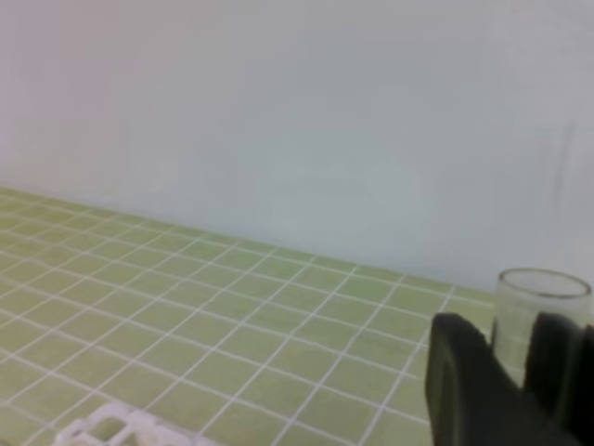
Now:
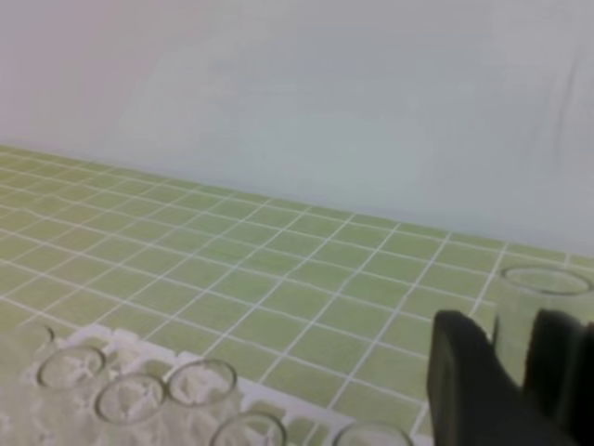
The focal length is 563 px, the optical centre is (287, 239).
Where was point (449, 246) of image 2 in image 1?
[453, 302]
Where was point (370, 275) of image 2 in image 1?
[376, 333]
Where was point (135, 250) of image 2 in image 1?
[143, 304]
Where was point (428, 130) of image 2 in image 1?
[430, 187]
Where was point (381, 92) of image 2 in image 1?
[384, 150]
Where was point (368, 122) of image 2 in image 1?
[371, 177]
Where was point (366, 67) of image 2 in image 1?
[369, 126]
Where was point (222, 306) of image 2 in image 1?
[229, 366]
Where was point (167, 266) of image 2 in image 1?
[174, 322]
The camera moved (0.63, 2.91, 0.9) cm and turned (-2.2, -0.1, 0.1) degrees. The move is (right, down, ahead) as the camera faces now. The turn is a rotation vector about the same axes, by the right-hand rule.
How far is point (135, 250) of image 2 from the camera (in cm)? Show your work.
In image 1: (143, 304)
Lens distortion: small
With the camera's turn undone = (143, 304) rotated by (2.2, 0.1, -0.1) degrees = (145, 282)
Parallax in y = 282 - 250 = 32 px
Pixels from centre = 282 - 239 = 43 px
Depth = (focal length × move down - pixels from centre × move ahead) / parallax = (563 × 2.91 - 43 × 0.9) / 32 = (1638.33 - 38.7) / 32 = 1599.63 / 32 = 50.0 cm
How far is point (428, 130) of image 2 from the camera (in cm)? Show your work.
In image 1: (430, 187)
Lens distortion: small
With the camera's turn undone = (430, 187) rotated by (2.2, 0.1, -0.1) degrees = (432, 165)
Parallax in y = 165 - 130 = 35 px
Pixels from centre = 165 - 239 = -74 px
Depth = (focal length × move down - pixels from centre × move ahead) / parallax = (563 × 2.91 - (-74) × 0.9) / 35 = (1638.33 - (-66.6)) / 35 = 1704.93 / 35 = 48.7 cm
